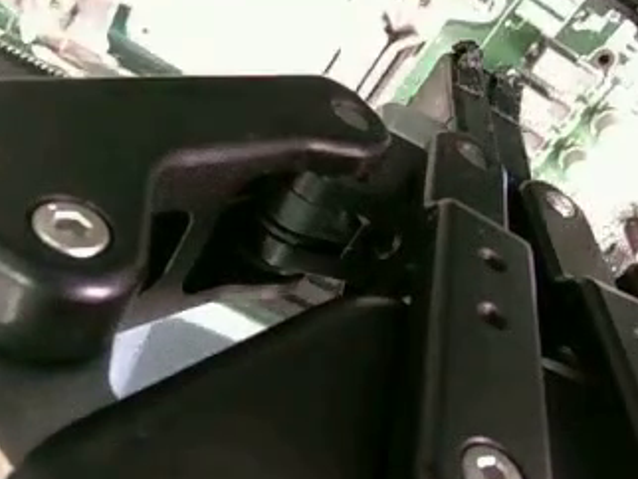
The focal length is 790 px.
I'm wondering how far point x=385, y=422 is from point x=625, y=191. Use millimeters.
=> About 146 millimetres
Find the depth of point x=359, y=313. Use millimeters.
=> About 92 millimetres
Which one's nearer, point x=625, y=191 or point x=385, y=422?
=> Point x=385, y=422
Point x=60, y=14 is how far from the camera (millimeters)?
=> About 187 millimetres
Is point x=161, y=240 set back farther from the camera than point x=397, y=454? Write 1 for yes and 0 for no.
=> 1
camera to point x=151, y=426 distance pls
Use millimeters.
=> About 68 millimetres
